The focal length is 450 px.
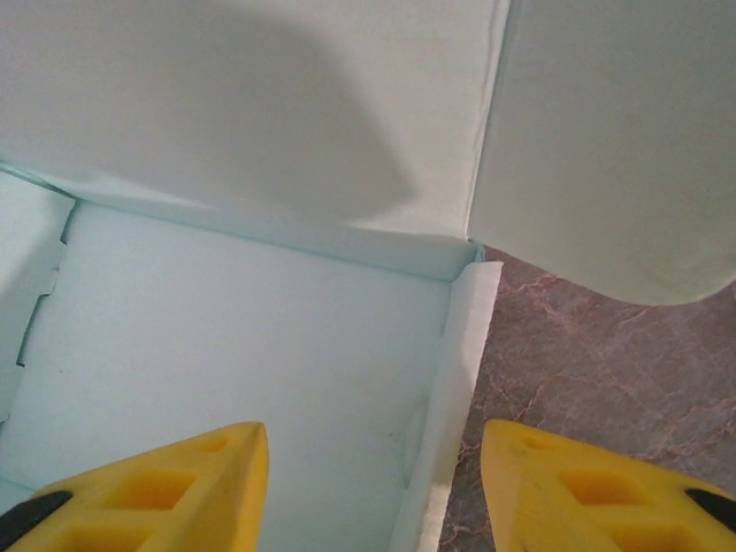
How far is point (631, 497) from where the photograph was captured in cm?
6.6

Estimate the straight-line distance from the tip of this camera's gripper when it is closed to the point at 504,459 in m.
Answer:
0.027

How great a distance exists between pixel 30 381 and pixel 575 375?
0.599 feet

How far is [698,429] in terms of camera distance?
122 mm

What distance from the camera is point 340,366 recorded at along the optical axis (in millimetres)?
141

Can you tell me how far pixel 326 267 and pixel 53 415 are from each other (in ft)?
0.358

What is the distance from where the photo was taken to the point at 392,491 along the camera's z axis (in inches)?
5.21

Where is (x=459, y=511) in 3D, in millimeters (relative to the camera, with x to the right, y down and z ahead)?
(25, 69, 129)

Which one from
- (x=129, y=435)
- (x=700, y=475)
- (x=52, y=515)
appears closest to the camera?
(x=52, y=515)

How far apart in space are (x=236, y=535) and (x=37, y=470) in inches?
4.84

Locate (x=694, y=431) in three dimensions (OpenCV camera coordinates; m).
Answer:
(0.088, 0.044, 0.122)

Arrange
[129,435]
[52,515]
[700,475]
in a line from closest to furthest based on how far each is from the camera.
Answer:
[52,515] < [700,475] < [129,435]

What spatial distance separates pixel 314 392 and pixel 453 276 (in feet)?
0.185

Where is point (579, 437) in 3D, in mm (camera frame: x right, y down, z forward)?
(59, 47, 127)

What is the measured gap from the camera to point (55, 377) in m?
0.156

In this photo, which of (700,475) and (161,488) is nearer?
(161,488)

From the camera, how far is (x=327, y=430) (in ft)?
0.453

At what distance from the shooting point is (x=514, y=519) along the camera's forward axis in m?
0.075

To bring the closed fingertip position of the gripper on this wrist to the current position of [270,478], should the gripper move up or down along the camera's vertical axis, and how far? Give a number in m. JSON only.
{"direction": "down", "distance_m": 0.029}

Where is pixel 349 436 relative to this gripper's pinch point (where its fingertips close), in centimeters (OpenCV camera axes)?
(-0.8, 1.5, 4.4)

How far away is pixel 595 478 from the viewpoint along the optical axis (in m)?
0.071

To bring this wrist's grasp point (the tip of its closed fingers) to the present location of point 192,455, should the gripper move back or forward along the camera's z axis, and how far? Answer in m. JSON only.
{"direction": "back", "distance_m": 0.018}

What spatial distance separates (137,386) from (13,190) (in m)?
0.077

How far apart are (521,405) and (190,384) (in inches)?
4.13

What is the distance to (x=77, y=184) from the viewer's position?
13.8 centimetres

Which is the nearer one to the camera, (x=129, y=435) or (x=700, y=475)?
(x=700, y=475)

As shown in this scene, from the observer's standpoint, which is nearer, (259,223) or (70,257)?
(259,223)
